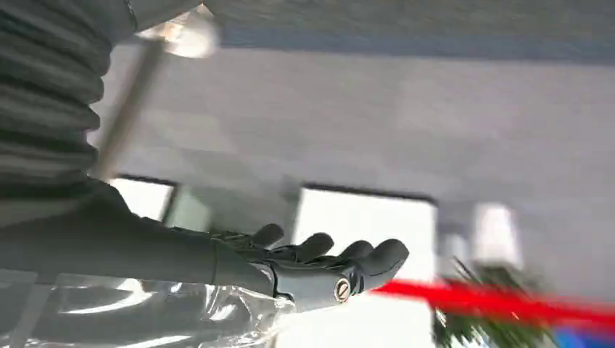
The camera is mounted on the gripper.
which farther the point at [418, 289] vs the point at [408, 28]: The point at [408, 28].
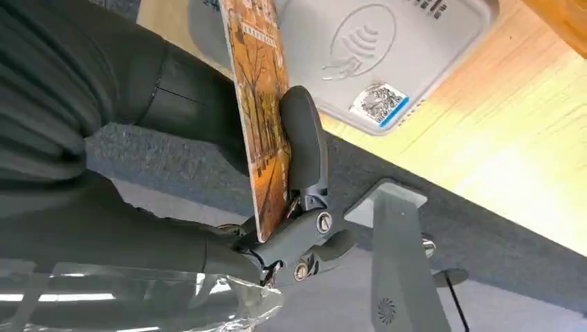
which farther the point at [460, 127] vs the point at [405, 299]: The point at [405, 299].
